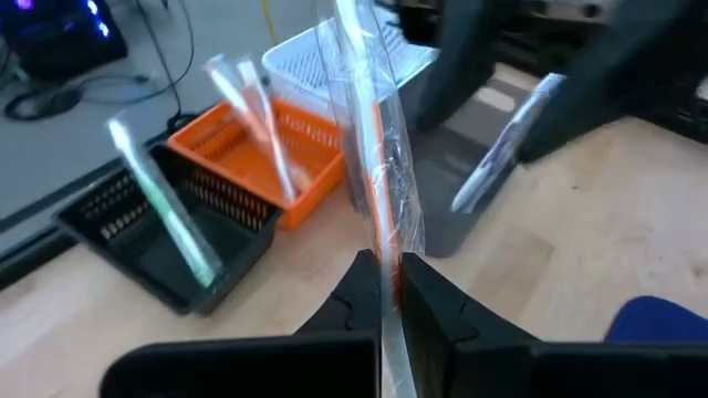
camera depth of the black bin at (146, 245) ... 329 millimetres
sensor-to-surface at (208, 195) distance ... 345 millimetres
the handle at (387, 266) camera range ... 97 millimetres
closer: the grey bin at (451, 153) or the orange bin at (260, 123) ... the orange bin
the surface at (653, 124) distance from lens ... 472 millimetres
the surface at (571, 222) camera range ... 365 millimetres
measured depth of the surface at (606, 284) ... 322 millimetres
